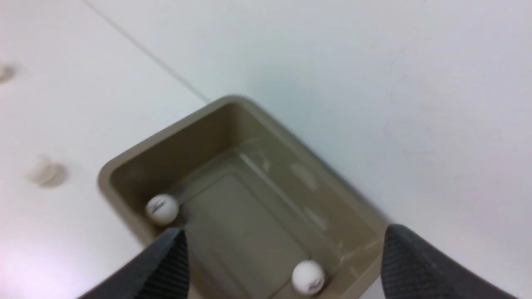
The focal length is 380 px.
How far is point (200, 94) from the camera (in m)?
0.636
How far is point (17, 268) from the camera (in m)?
0.468
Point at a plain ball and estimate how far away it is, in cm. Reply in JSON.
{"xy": [307, 274], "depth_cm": 46.3}
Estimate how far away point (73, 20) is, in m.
0.691
